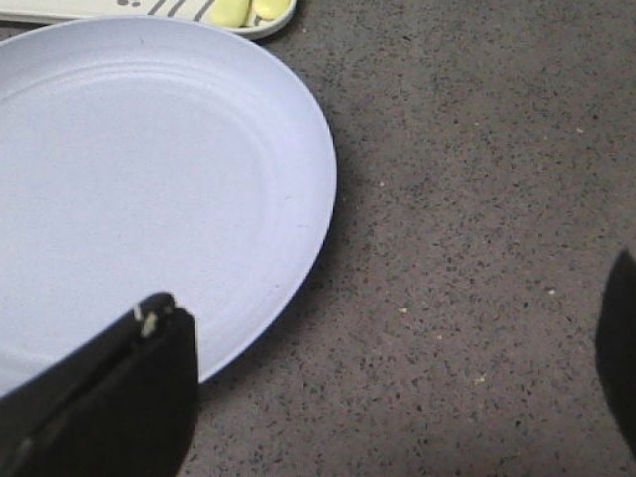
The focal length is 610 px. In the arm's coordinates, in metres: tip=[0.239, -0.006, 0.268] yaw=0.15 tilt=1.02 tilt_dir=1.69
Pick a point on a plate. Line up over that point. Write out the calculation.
Plate: pixel (162, 153)
Spot straight below the gripper: below the image
Offset right in the image ≈ -0.117 m
Offset up in the image ≈ 0.162 m
Image right, in the arm's axes = (cos(yaw), sin(yaw)) = (cos(0.15), sin(0.15)) = (0.989, 0.149)
Image up, in the arm's axes = (-sin(yaw), cos(yaw)) = (-0.149, 0.989)
Move = offset right × image right + offset up × image up = -0.117 × (0.989, 0.149) + 0.162 × (-0.149, 0.989) = (-0.140, 0.143) m
New position = tip + move = (0.239, -0.006) + (-0.140, 0.143) = (0.099, 0.137) m
Distance to move = √((-0.140)² + 0.143²) = 0.200 m
Already lined up (within 0.02 m)? 0.200 ≥ 0.02, so no
